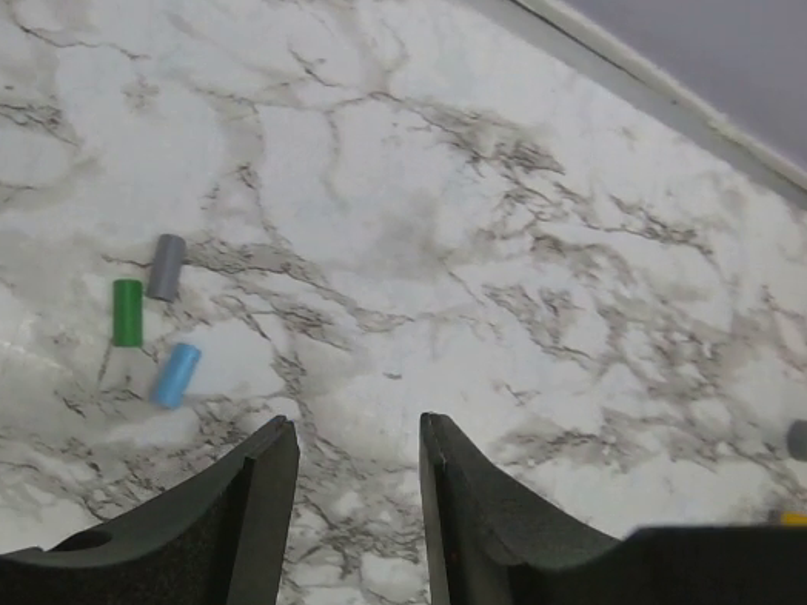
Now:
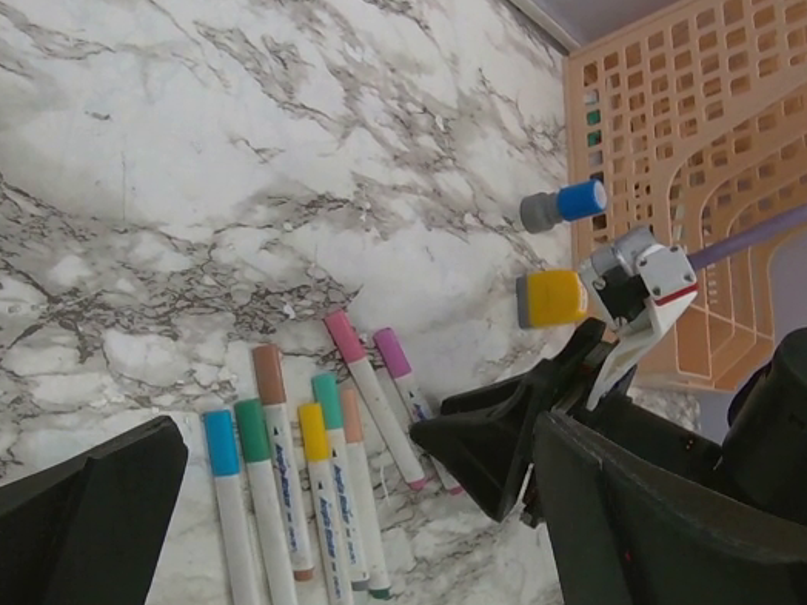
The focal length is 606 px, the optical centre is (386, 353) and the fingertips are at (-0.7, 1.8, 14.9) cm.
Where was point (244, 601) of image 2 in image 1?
out of view
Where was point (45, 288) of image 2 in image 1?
[328, 517]
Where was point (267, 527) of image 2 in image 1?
out of view
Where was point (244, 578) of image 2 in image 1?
out of view
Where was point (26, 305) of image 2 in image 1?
[312, 530]
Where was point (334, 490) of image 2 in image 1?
out of view
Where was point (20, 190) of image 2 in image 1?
[326, 440]
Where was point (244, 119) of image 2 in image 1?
[509, 366]
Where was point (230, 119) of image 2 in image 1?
[497, 367]
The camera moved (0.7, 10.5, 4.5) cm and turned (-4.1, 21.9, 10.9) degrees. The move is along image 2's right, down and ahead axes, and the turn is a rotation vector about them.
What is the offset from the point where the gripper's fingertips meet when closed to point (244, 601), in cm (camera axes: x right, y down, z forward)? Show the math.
Same point in image 1: out of view, so can't triangulate
Estimated depth ≈ 28.3 cm
Right of the camera = (x - centre x) × depth / focal length = (244 - 386) × 28.3 / 606 = -6.6 cm
Down from the camera = (y - centre y) × depth / focal length = (601 - 353) × 28.3 / 606 = 11.6 cm
Offset = (right, down, depth) - fingertips = (-6.6, 11.6, 28.3) - (-0.7, 1.8, 14.9) = (-5.9, 9.8, 13.4) cm
Would the fingertips close on that exact spot? no
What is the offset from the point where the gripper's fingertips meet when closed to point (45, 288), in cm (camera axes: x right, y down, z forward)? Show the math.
Same point in image 1: (328, 517)
Lens distortion: small
Corrected for the turn = (328, 517) rotated by (4.1, -21.9, -10.9) degrees = (110, 518)
Shift in y = 518 - 288 = 230 px
Pixels from centre = 518 - 353 = 165 px
Depth = (focal length × move down - pixels from centre × move ahead) / shift = (606 × 10.5 - 165 × 4.5) / 230 = (6363 - 742.5) / 230 = 5620.5 / 230 = 24.4 cm
Right of the camera ≈ -13.9 cm
Down from the camera ≈ -2.6 cm
Offset = (right, down, depth) - fingertips = (-13.9, -2.6, 24.4) - (-0.7, 1.8, 14.9) = (-13.2, -4.4, 9.5) cm
Would the fingertips close on that exact spot? no
